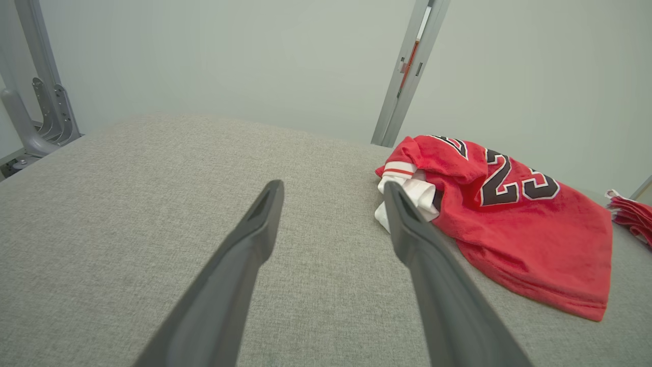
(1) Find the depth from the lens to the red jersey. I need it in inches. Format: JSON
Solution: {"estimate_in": 10.7}
